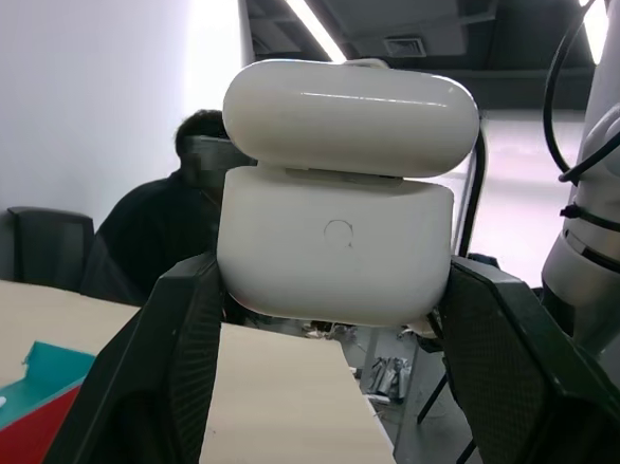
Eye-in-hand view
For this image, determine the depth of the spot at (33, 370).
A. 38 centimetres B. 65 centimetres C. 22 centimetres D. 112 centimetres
A. 38 centimetres
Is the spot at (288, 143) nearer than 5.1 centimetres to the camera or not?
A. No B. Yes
A. No
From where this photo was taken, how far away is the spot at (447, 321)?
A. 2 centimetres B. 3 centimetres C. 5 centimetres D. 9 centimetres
D. 9 centimetres
